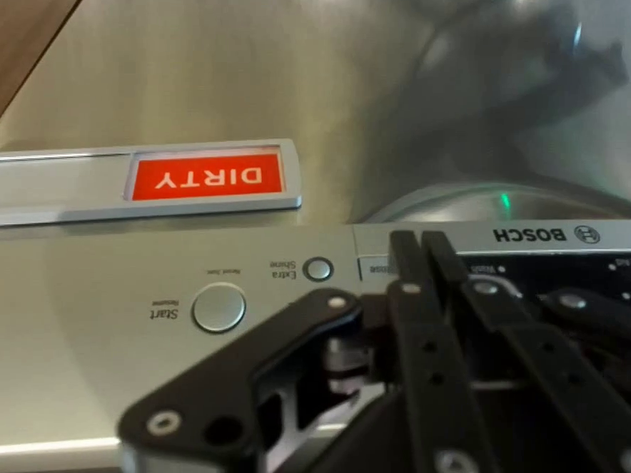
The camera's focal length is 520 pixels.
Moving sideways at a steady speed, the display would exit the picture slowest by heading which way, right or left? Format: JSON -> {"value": "left"}
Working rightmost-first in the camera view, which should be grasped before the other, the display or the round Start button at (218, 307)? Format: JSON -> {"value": "the display"}
